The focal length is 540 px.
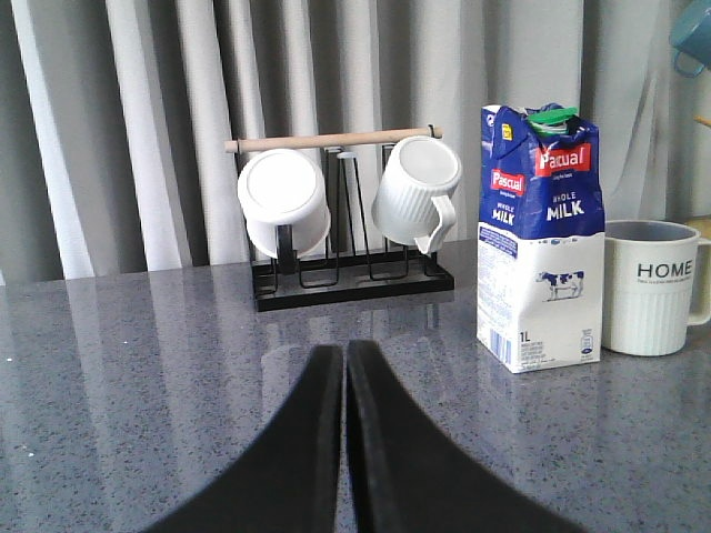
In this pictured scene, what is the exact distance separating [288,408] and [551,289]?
0.364m

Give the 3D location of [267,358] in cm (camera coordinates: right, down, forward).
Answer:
(-7.8, 10.2, 47.7)

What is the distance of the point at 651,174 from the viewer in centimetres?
84.2

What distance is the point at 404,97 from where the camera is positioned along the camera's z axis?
784mm

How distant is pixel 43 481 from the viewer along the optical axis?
338mm

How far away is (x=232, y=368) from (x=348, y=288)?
18.8 centimetres

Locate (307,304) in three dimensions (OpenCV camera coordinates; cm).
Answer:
(-5.3, 6.8, 59.2)

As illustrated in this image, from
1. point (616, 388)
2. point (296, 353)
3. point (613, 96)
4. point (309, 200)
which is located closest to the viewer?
point (616, 388)

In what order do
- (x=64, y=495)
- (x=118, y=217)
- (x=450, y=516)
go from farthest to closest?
1. (x=118, y=217)
2. (x=64, y=495)
3. (x=450, y=516)

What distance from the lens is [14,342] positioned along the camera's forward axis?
1.789 feet

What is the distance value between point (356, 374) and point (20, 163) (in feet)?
2.536

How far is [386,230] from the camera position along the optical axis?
60.3 cm

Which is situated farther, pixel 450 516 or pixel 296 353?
pixel 296 353

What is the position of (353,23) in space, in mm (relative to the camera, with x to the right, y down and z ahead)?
(-3, -283, 708)

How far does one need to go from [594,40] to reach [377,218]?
18.24 inches

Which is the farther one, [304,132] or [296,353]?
[304,132]

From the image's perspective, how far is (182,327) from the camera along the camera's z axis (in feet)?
1.825

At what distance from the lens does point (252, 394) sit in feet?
1.383

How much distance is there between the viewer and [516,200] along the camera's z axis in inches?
16.20

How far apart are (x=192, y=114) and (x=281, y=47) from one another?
0.145 m

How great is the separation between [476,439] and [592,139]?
225 millimetres

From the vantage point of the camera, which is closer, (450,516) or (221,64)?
(450,516)

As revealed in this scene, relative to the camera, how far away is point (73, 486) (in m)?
0.332
